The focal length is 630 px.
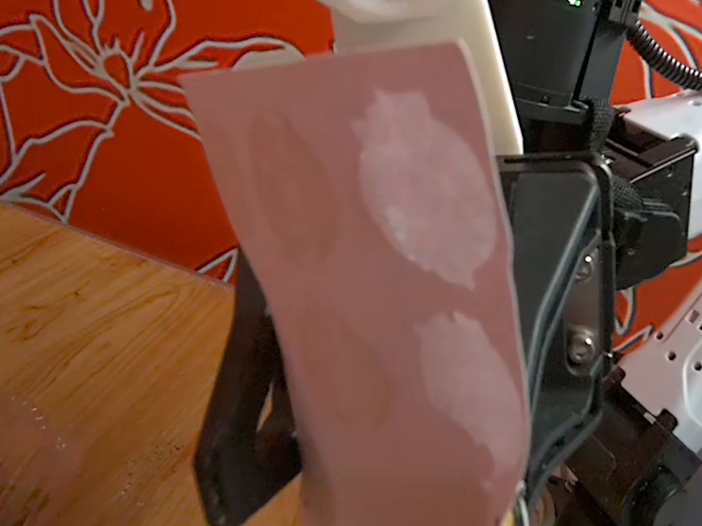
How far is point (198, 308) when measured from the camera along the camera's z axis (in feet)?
2.214

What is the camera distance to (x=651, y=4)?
24.23 inches

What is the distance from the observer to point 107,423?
1.663ft

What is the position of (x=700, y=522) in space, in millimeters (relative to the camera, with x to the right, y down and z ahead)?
(335, 234, 569)

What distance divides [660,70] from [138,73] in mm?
638

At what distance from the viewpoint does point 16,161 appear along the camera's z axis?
83.5 centimetres

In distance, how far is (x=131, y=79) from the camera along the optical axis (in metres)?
0.771

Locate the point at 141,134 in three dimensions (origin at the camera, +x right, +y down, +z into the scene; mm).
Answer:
(-235, -142, 790)

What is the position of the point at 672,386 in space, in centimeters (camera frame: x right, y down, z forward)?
(22.5, 8.1, 41.5)

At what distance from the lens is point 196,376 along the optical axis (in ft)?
1.897

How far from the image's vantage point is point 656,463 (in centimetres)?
40.2

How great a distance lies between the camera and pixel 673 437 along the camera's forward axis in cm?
40.1

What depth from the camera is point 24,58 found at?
2.591 ft
